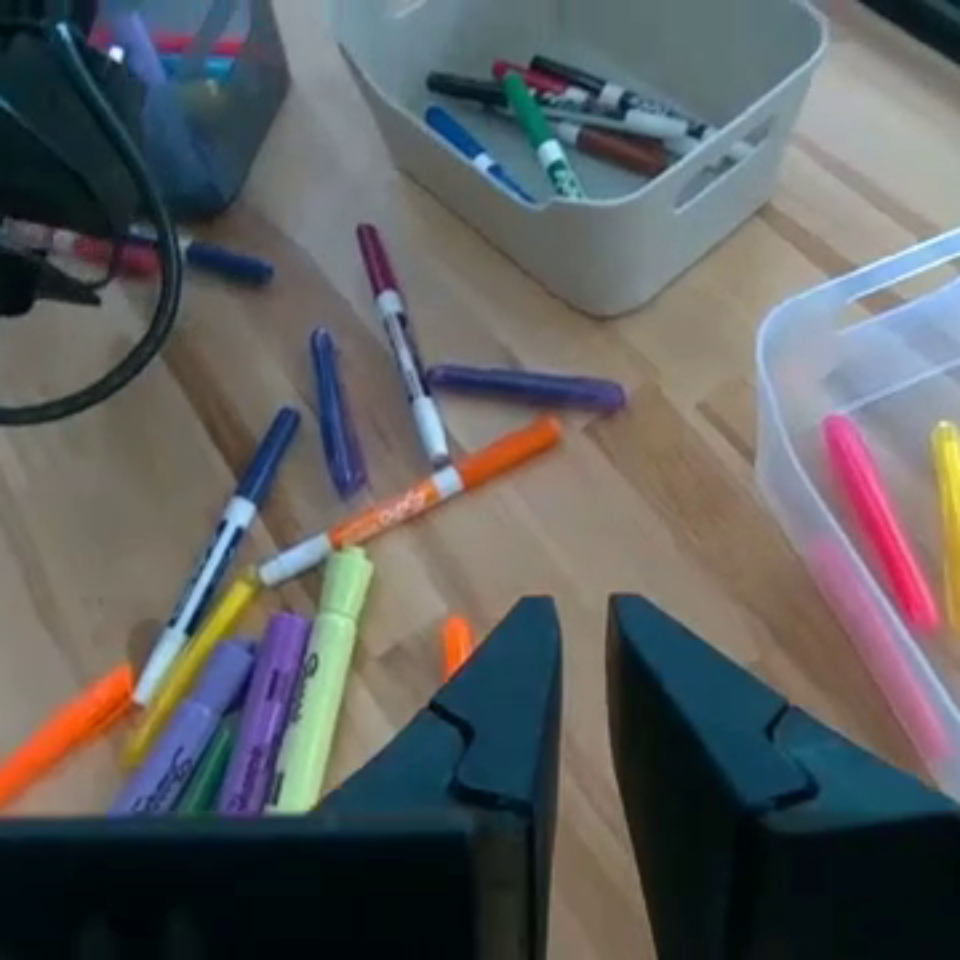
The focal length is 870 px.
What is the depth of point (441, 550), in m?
0.35
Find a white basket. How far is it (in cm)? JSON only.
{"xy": [718, 54], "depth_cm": 39.8}
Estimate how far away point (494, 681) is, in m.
0.08
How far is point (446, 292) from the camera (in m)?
0.41
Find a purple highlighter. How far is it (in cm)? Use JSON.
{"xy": [273, 681], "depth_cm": 32.2}
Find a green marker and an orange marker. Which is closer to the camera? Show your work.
Green marker: pixel (529, 116), depth ≈ 42.3 cm
Orange marker: pixel (534, 438), depth ≈ 36.1 cm
Comparison: 36.1 < 42.3
Closer: orange marker
